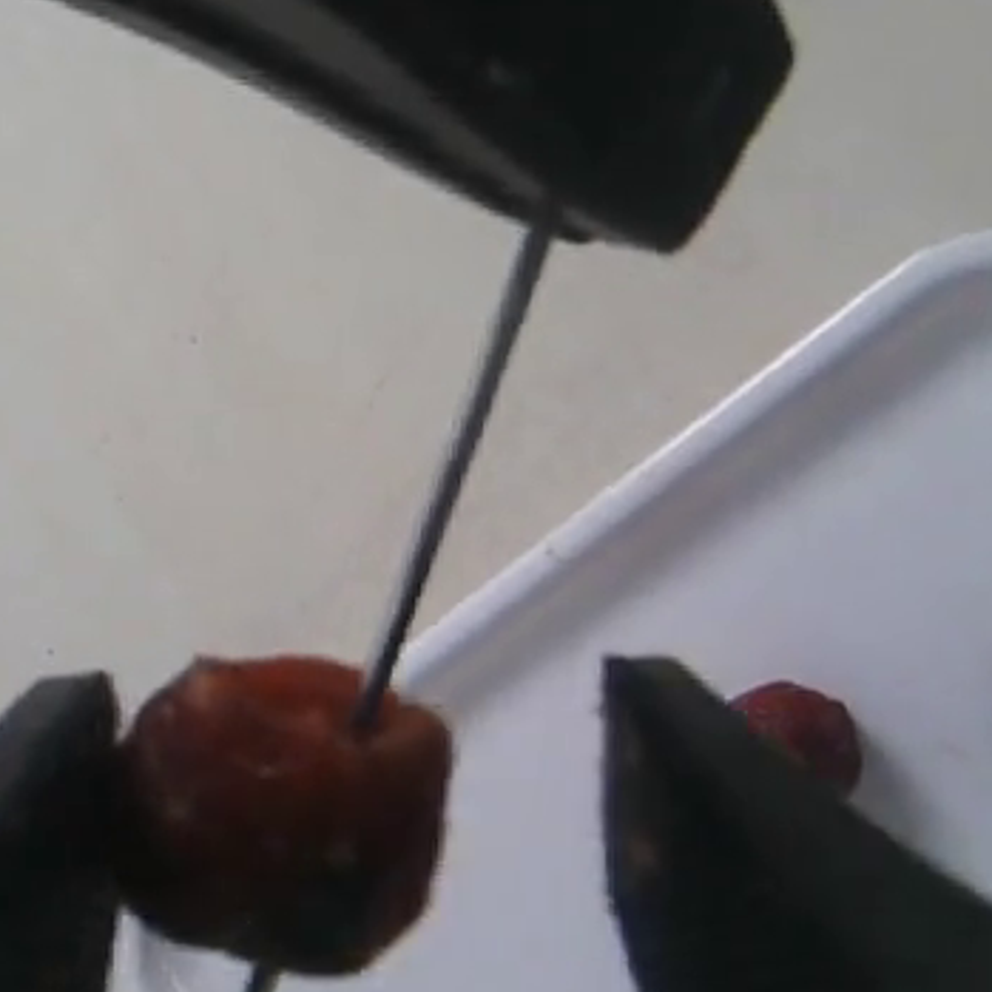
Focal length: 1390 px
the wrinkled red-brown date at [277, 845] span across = 0.026 m.
